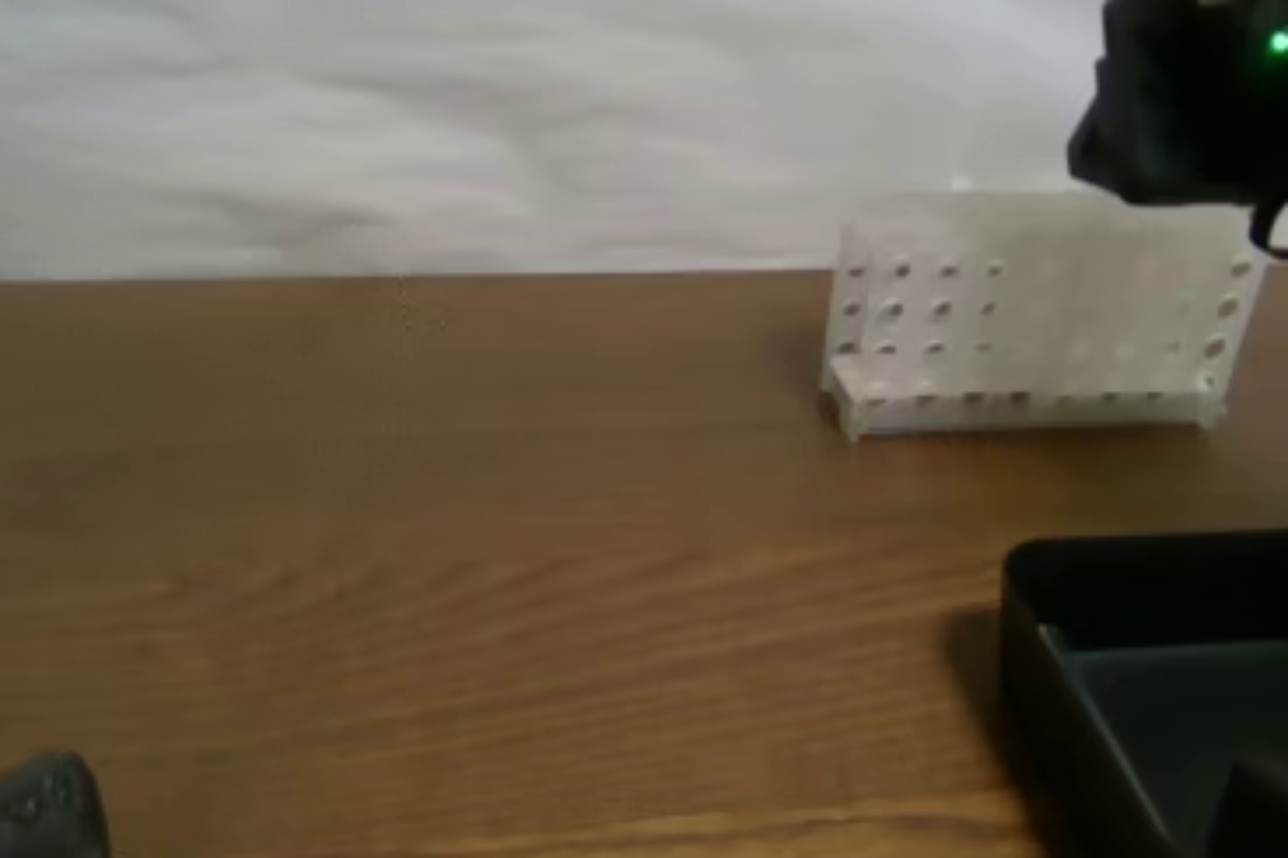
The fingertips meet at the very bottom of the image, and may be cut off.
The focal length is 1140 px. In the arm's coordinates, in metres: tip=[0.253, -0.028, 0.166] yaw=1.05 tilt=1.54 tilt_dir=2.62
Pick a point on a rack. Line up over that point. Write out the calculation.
Rack: pixel (1041, 330)
Going straight down, the gripper lands: below the picture
Error right in the picture ~ 0.150 m
Error up in the picture ~ 0.388 m
Picture right, in the arm's axes = (cos(yaw), sin(yaw)) = (cos(1.05), sin(1.05)) = (0.498, 0.867)
Picture up, in the arm's axes = (-sin(yaw), cos(yaw)) = (-0.867, 0.498)
Move = error right * picture right + error up * picture up = 0.150 * (0.498, 0.867) + 0.388 * (-0.867, 0.498) = (-0.262, 0.323) m
New position = tip + move = (0.253, -0.028) + (-0.262, 0.323) = (-0.009, 0.295) m
Length of the move = sqrt((-0.262)**2 + 0.323**2) = 0.416 m
Lined up to begin with (within 0.02 m)? 0.416 >= 0.02, so no
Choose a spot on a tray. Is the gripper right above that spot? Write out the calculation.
Tray: pixel (1090, 723)
Going straight down, the gripper lands: below the picture
Error right in the picture ~ 0.114 m
Error up in the picture ~ 0.166 m
Picture right, in the arm's axes = (cos(yaw), sin(yaw)) = (cos(1.05), sin(1.05)) = (0.498, 0.867)
Picture up, in the arm's axes = (-sin(yaw), cos(yaw)) = (-0.867, 0.498)
Move = error right * picture right + error up * picture up = 0.114 * (0.498, 0.867) + 0.166 * (-0.867, 0.498) = (-0.087, 0.182) m
New position = tip + move = (0.253, -0.028) + (-0.087, 0.182) = (0.166, 0.154) m
Length of the move = sqrt((-0.087)**2 + 0.182**2) = 0.202 m
Lined up (within 0.02 m)? 0.202 >= 0.02, so no
